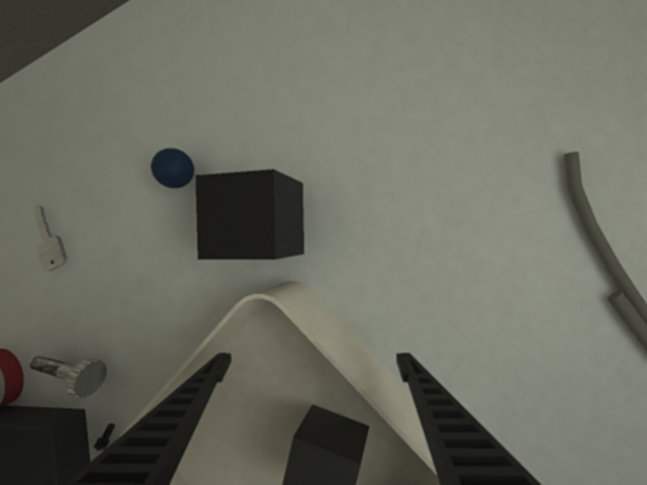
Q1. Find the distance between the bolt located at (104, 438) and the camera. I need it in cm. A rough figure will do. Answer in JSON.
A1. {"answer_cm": 27}

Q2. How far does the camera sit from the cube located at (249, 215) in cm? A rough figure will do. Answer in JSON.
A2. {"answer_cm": 18}

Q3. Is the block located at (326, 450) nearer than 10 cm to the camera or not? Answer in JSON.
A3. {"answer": false}

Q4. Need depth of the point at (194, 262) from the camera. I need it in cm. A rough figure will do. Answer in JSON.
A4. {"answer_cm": 25}

